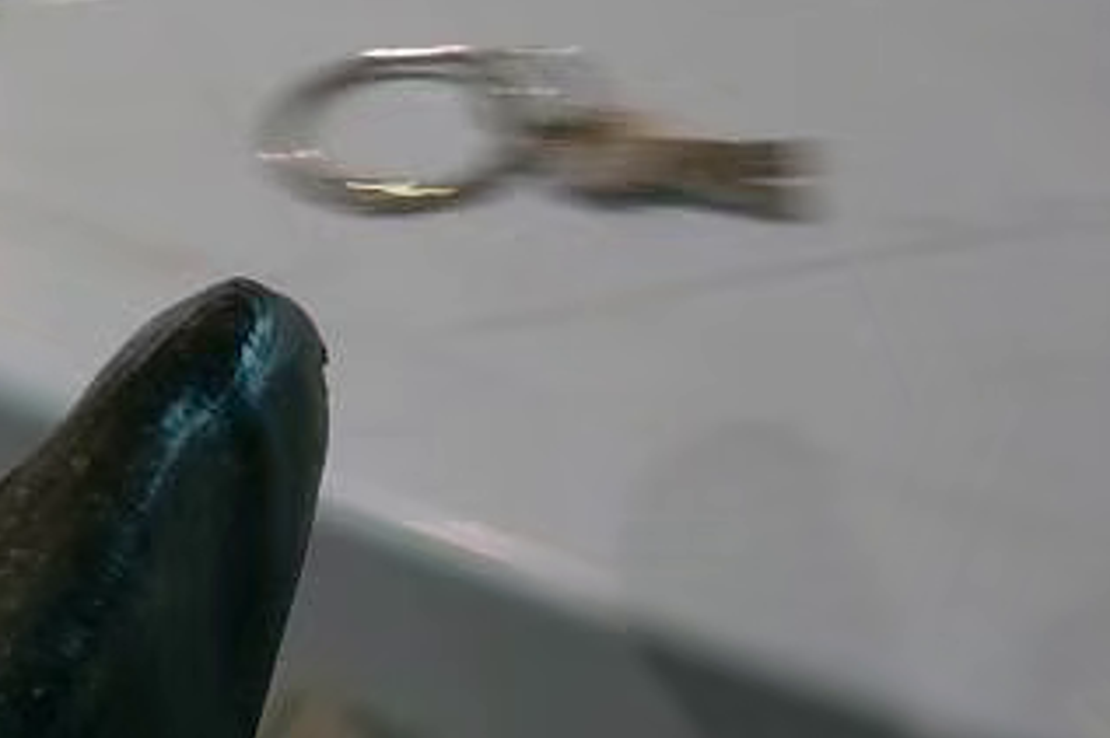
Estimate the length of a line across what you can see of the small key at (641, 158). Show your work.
Actual span ≈ 4.3 cm
Edge pixels: (535, 147), (810, 176)
Span in pixels = sqrt((810 - 535)^2 + (176 - 147)^2) = 277 px
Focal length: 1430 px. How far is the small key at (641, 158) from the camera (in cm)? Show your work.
Depth = focal length * actual span / span in pixels = 1430 * 4.3 / 277 = 22.2 cm
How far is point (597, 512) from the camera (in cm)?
16.8
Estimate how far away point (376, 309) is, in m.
0.20
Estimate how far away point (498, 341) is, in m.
0.19
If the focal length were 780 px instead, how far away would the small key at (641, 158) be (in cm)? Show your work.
Depth = focal length * actual span / span in pixels = 780 * 4.3 / 277 = 12.1 cm
